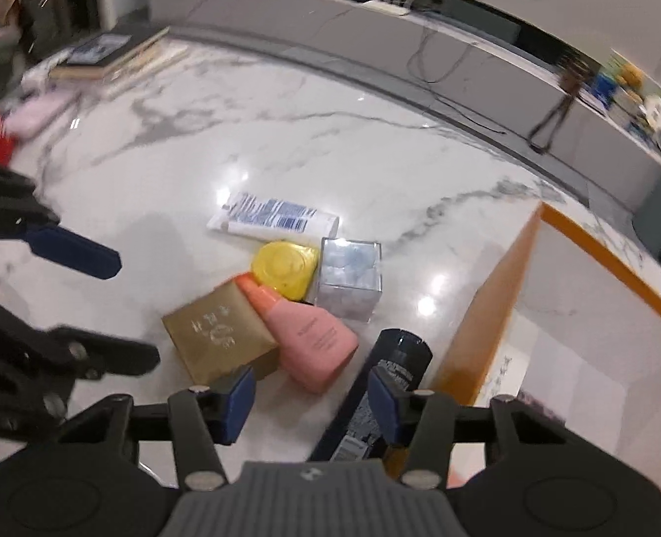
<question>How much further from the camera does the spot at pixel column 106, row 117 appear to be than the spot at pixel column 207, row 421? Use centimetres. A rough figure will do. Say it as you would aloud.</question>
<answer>thirty-five centimetres</answer>
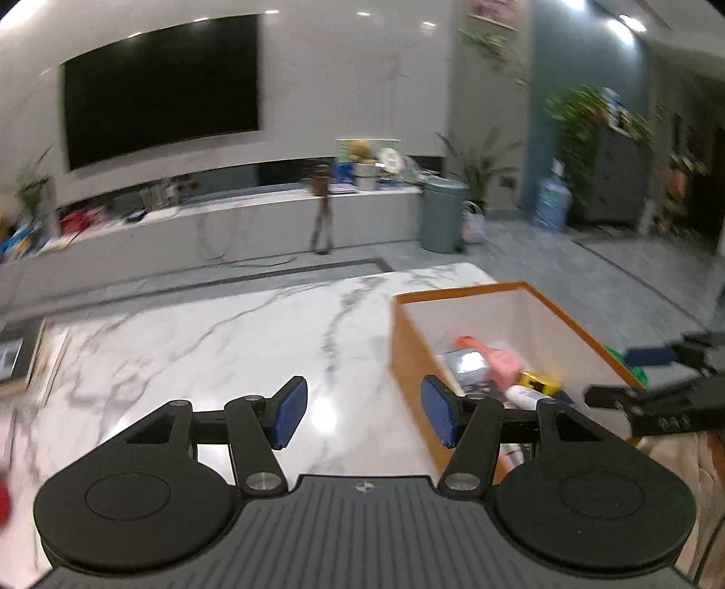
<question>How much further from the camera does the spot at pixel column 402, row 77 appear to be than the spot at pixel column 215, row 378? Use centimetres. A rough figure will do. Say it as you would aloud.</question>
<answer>one hundred thirty centimetres</answer>
